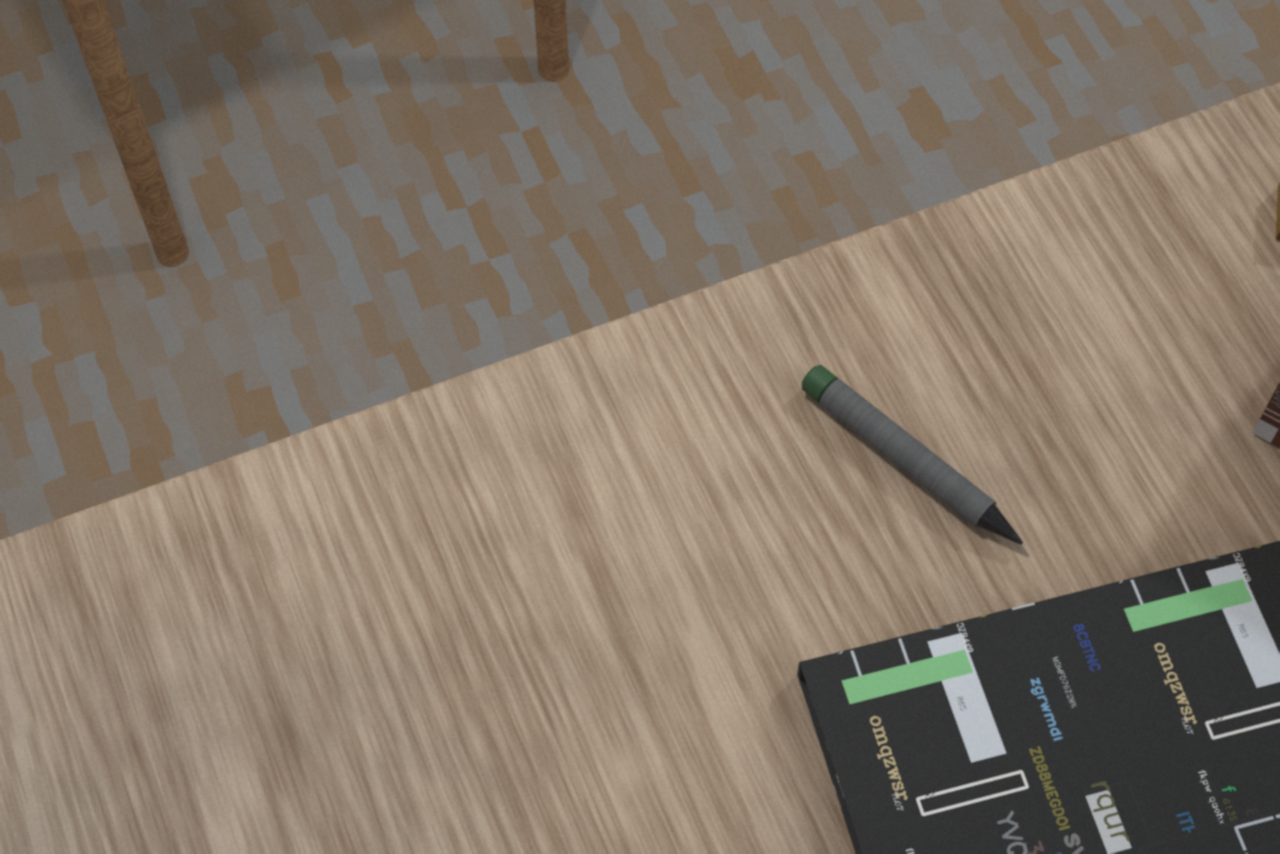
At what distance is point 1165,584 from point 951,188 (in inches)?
48.55

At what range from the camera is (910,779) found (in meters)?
0.60

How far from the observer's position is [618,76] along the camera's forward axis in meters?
1.89

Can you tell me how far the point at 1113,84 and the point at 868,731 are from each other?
138.6cm

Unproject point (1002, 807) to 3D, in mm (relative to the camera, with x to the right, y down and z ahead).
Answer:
(103, 108, 595)

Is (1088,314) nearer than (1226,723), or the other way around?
(1226,723)

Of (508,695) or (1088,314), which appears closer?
(508,695)

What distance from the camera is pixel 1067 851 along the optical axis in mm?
588

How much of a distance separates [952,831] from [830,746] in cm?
4.2

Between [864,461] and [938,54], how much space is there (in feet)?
4.28

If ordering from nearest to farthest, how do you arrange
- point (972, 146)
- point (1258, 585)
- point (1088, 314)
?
point (1258, 585), point (1088, 314), point (972, 146)

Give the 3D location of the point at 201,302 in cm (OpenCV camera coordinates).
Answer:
(-37.2, -10.6, 177.2)

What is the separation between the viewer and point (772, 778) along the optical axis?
61.0cm

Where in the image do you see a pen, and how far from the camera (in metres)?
[907, 452], 0.651 metres

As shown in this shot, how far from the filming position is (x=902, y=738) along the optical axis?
0.60 meters

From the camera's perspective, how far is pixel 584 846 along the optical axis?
0.60m

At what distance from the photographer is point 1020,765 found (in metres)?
0.60

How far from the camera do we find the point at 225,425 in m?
1.72
